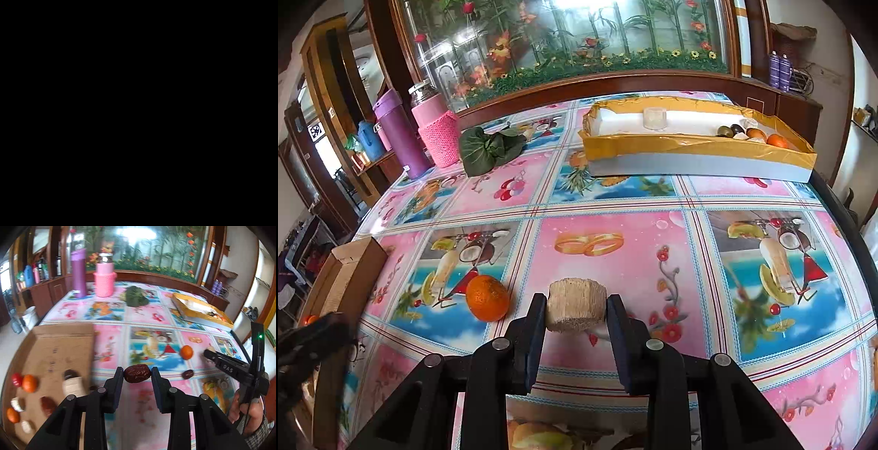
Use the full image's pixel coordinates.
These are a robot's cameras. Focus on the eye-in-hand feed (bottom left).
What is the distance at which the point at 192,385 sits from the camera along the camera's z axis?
0.596ft

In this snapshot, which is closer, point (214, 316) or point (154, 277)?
point (214, 316)

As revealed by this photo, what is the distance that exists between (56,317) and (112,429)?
1.169ft

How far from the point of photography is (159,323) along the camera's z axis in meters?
0.31

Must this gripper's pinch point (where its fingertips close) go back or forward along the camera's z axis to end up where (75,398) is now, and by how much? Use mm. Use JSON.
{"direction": "back", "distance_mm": 68}

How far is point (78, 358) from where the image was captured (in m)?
0.19

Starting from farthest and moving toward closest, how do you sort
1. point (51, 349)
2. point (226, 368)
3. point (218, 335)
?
point (218, 335) > point (51, 349) > point (226, 368)

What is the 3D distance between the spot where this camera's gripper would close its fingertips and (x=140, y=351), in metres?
0.10

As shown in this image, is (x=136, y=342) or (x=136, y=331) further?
(x=136, y=331)

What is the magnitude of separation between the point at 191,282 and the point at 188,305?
1.05m

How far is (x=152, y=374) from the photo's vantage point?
0.10 meters

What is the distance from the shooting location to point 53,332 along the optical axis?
20.8 centimetres

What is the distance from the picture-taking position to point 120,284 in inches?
19.25

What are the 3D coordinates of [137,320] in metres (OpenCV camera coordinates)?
(0.001, -0.064, 0.305)

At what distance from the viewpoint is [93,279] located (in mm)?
1030

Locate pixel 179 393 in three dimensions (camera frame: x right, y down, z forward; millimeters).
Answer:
(32, 40, 71)

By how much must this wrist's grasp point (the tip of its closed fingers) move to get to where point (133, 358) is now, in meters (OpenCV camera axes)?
(-0.007, -0.002, 0.083)

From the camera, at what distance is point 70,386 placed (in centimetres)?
12.2

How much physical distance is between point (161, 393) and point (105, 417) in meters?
0.11

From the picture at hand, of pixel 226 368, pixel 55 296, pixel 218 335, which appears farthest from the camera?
pixel 55 296

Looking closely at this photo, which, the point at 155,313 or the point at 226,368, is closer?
the point at 226,368

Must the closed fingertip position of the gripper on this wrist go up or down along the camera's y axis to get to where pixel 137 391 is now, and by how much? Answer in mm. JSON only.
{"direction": "down", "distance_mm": 49}

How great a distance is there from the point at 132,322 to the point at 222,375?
0.960 feet

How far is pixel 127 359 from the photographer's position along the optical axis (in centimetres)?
20.8

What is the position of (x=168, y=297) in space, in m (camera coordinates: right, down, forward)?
(0.155, -0.221, 0.473)

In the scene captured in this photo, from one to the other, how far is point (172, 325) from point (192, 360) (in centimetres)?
12.8
